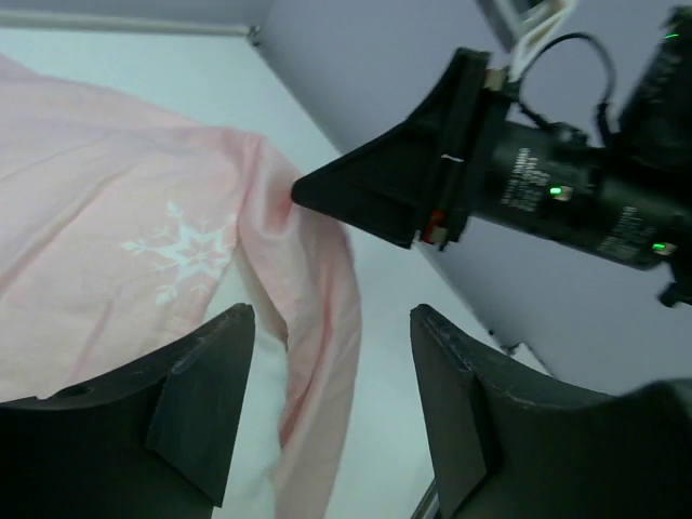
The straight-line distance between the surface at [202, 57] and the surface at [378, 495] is 23.8 inches.
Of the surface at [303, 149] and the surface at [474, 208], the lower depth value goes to the surface at [474, 208].
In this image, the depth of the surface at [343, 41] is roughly 27.2 inches.
